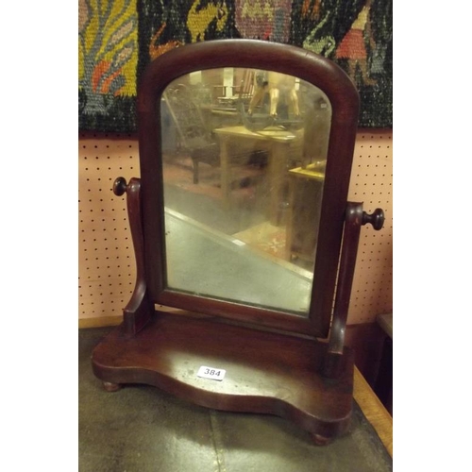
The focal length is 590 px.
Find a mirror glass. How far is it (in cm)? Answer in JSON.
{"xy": [244, 185], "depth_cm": 92.2}
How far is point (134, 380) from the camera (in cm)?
94.3
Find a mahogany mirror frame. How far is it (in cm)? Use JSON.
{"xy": [330, 192], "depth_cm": 85.5}
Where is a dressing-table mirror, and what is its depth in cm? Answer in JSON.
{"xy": [242, 235], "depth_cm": 95.3}
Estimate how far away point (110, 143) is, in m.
1.039
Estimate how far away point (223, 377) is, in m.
0.908
